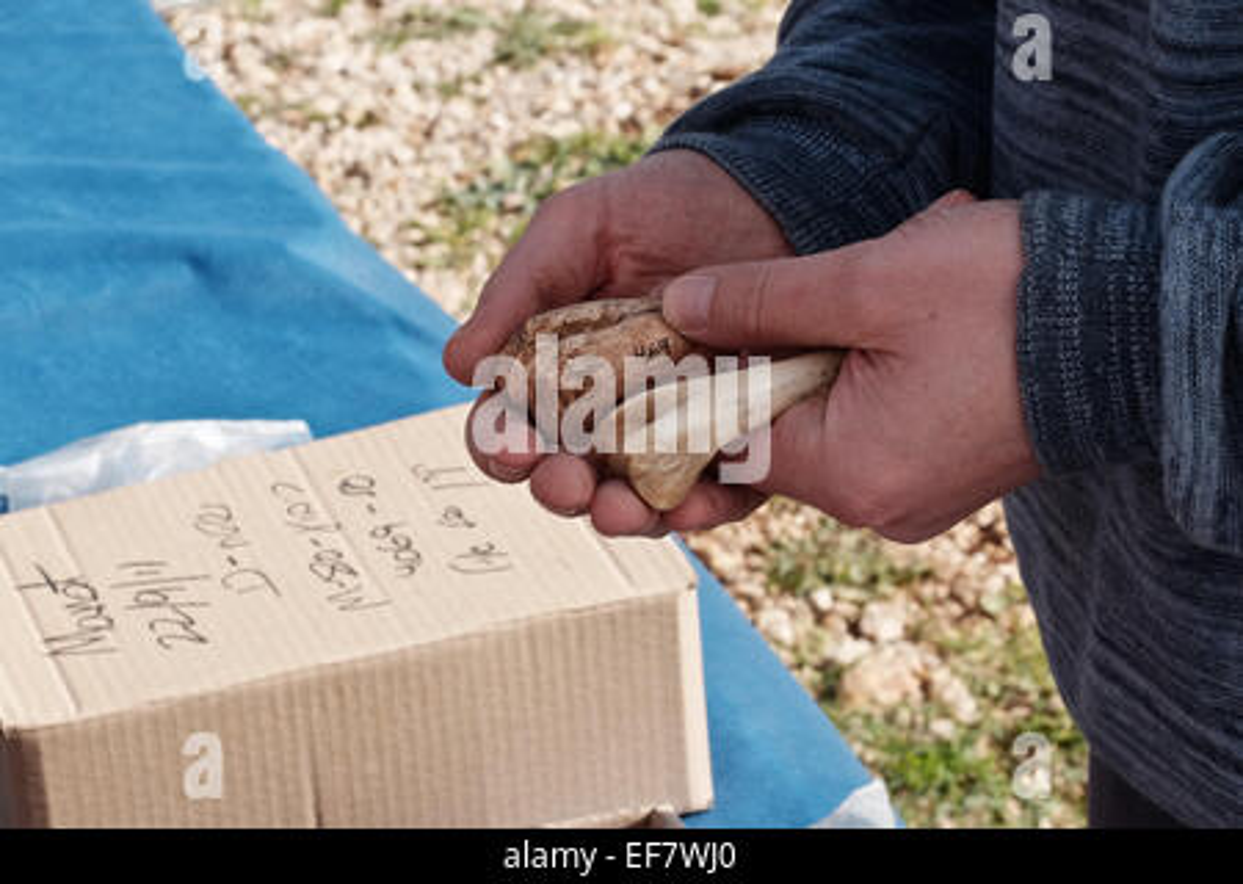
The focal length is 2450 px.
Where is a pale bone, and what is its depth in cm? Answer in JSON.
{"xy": [700, 424], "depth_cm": 74.5}
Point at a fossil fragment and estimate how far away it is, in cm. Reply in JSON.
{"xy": [675, 399], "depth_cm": 75.6}
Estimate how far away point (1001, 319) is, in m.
0.67
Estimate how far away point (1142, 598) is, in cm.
75.0
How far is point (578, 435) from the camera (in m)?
0.77
